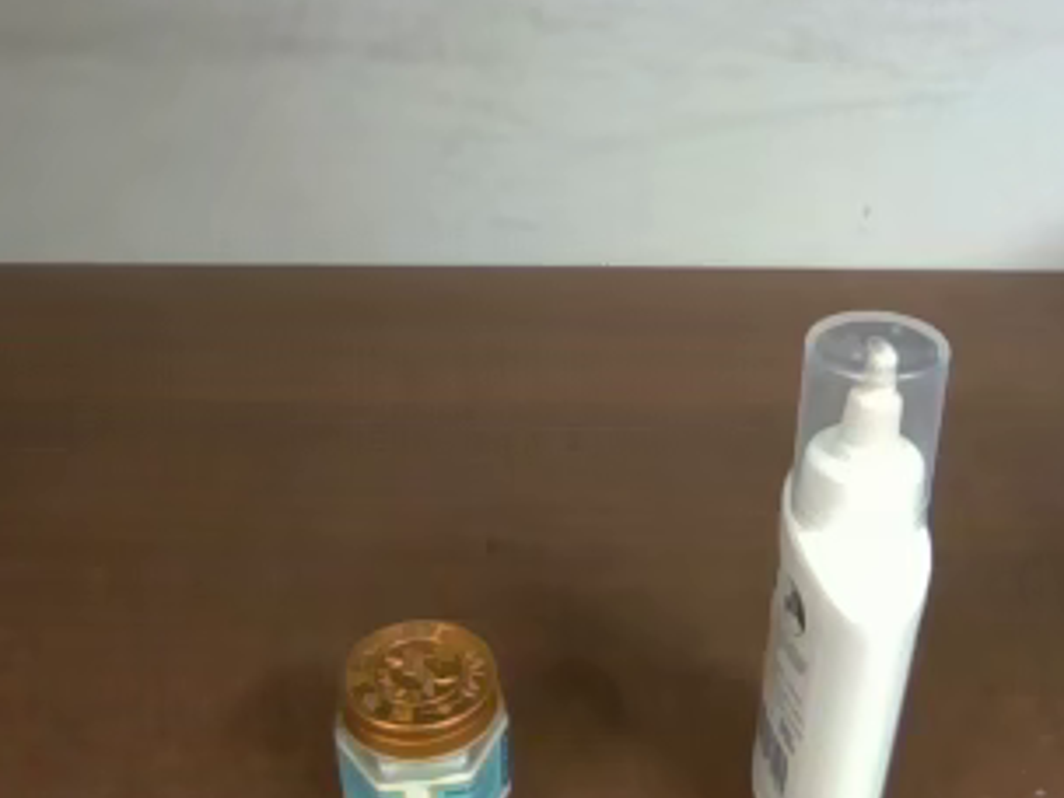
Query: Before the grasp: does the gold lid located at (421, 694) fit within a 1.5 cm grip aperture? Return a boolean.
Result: false
